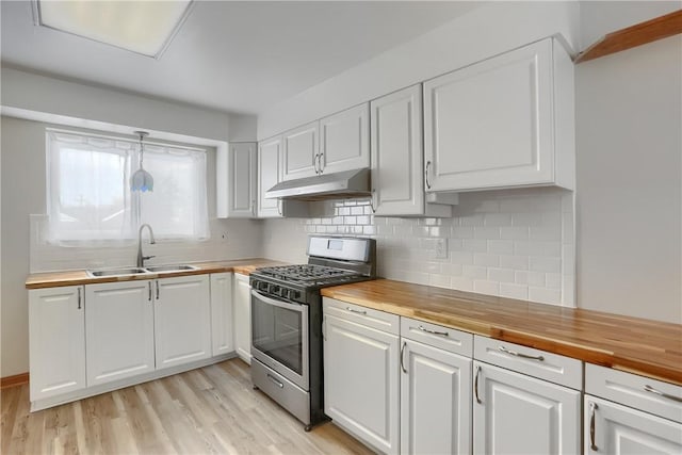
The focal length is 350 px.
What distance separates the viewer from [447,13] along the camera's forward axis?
6.09 feet

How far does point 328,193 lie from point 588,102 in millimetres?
1584

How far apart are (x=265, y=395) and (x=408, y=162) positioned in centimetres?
204

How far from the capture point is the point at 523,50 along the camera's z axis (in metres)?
1.63

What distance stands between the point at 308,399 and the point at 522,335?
1444 millimetres

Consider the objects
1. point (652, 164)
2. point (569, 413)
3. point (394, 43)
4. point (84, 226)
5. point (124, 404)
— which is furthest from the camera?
point (84, 226)

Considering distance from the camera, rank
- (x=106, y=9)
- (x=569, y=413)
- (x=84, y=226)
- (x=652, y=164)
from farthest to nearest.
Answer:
(x=84, y=226), (x=106, y=9), (x=652, y=164), (x=569, y=413)

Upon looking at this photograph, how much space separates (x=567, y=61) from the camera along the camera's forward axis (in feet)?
5.52

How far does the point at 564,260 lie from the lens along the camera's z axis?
1.77m

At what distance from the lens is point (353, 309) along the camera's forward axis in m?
2.05

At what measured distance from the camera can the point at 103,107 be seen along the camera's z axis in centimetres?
292

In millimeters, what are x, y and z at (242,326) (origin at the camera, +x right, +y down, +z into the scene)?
(-898, 903, 3225)

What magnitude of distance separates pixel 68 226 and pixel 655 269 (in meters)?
4.03

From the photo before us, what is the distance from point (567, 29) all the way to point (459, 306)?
1.39 meters

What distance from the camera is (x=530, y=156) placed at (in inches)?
63.6

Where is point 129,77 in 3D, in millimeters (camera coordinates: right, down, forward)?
(-1598, -1135, 2672)

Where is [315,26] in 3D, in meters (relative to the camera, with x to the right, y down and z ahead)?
(-0.14, -1.13, 1.99)

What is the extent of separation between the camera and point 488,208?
208 centimetres

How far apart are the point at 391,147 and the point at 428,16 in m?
0.73

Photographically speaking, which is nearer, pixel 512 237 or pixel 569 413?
pixel 569 413

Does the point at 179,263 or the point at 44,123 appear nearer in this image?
the point at 44,123

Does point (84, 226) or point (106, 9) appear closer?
point (106, 9)

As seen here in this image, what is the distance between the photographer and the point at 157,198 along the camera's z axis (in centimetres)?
352
